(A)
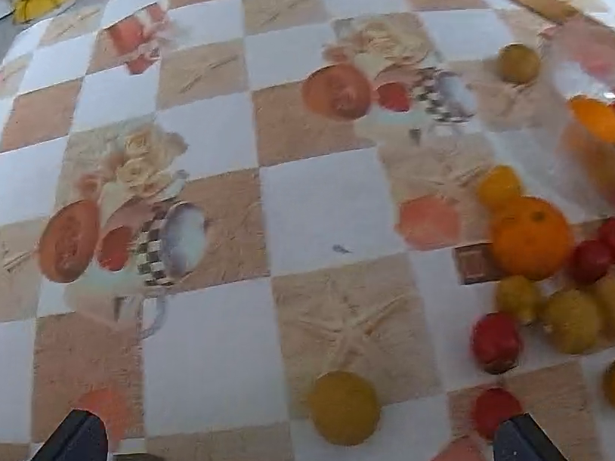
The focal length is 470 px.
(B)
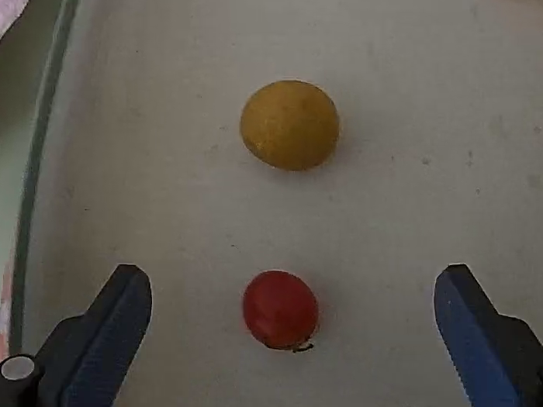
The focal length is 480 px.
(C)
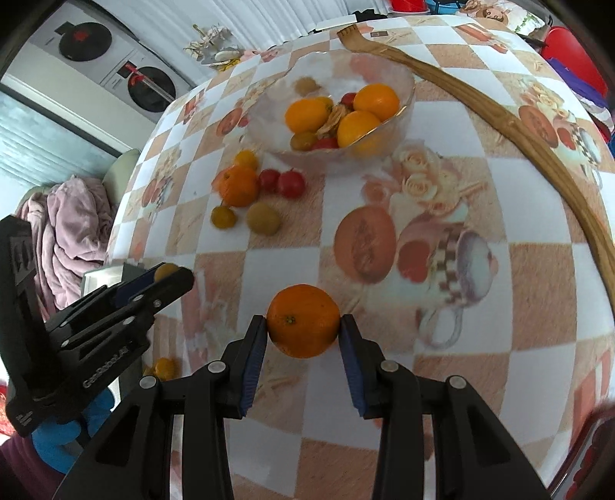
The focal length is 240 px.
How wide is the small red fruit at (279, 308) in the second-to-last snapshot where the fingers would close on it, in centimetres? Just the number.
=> 2.0
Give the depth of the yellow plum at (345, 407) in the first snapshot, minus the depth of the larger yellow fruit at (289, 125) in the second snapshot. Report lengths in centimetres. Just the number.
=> 3.5
